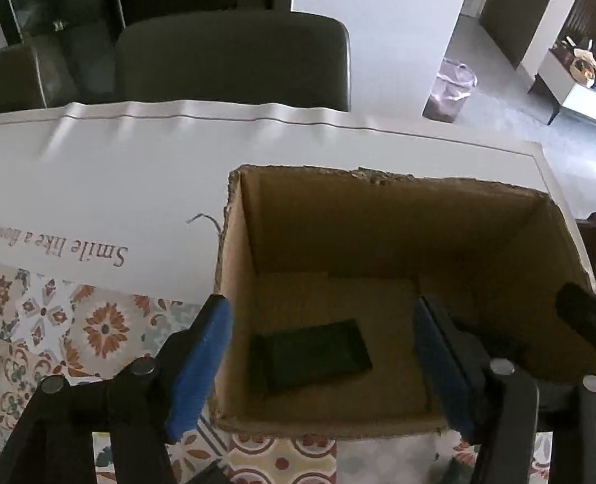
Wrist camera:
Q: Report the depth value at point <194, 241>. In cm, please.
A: 34.1 centimeters
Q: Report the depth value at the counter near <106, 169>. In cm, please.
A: 38.2 centimeters
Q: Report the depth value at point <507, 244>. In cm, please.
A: 25.7 centimeters
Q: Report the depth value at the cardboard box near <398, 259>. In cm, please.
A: 28.9 centimeters
